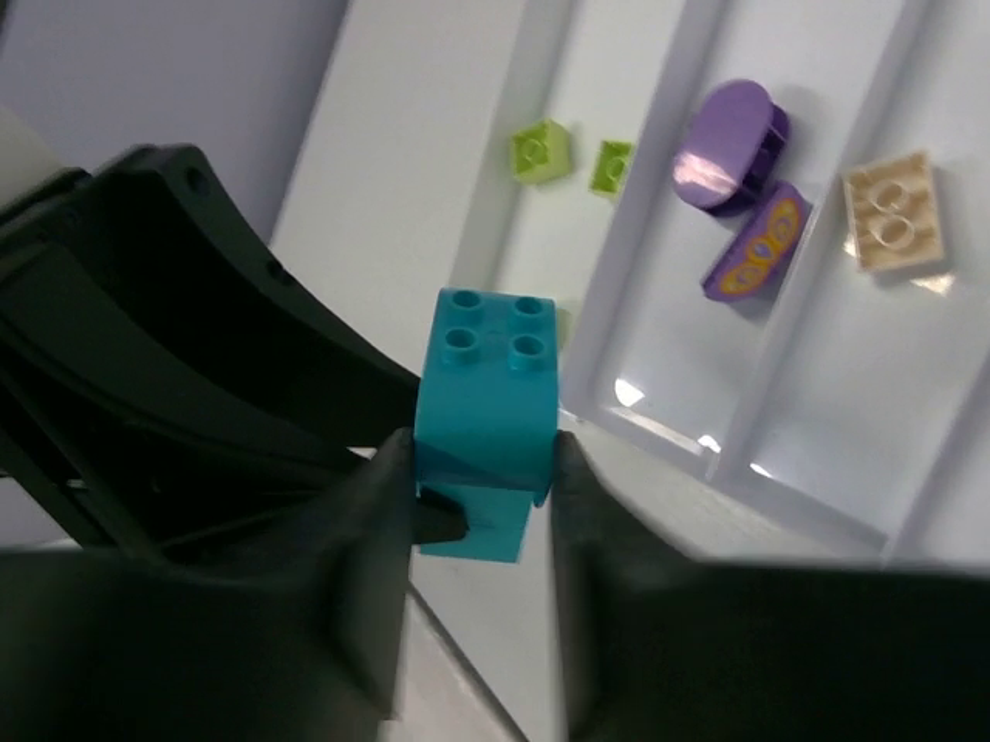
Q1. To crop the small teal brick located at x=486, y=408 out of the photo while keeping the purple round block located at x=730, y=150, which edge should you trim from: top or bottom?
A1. bottom

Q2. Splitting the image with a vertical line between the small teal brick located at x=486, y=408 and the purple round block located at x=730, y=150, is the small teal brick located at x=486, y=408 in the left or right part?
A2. left

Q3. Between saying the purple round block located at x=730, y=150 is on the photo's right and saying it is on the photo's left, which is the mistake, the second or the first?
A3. the second

